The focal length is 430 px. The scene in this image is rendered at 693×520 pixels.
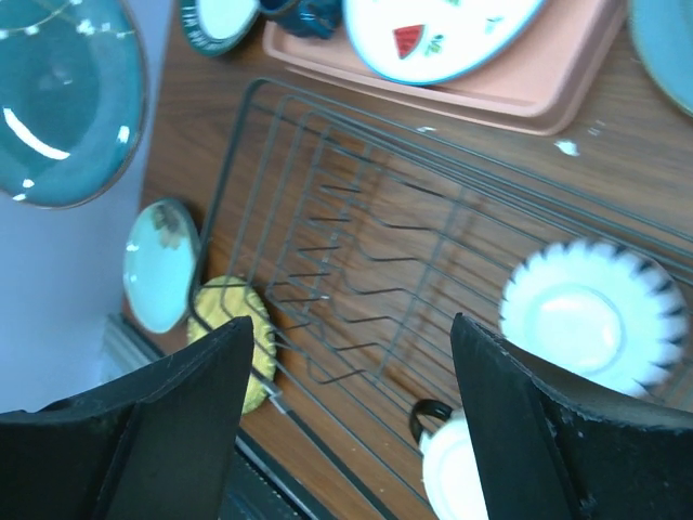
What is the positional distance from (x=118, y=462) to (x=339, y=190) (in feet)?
1.349

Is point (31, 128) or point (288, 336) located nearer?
point (31, 128)

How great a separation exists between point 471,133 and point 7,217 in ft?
2.224

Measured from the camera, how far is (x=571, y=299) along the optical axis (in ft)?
0.842

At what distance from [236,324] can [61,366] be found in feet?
2.759

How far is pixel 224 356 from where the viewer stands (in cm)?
11.6

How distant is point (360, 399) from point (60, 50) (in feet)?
1.376

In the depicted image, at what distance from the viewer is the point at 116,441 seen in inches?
2.54

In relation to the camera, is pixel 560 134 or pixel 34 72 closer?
pixel 560 134

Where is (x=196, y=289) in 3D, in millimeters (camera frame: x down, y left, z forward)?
(32, 223, 599)

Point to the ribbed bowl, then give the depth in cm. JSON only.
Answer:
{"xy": [590, 314], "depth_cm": 25.1}

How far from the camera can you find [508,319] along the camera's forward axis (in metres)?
0.291

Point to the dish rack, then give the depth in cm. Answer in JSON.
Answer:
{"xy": [325, 217], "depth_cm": 47.3}

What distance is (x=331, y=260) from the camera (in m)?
0.469

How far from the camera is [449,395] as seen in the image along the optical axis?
1.272ft

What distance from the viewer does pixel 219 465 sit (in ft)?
0.368

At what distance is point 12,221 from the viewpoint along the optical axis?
25.14 inches

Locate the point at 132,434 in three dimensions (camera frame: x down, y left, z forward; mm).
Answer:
(28, 36, 69)

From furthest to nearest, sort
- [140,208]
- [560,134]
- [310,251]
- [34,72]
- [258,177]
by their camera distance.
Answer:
1. [140,208]
2. [258,177]
3. [310,251]
4. [34,72]
5. [560,134]
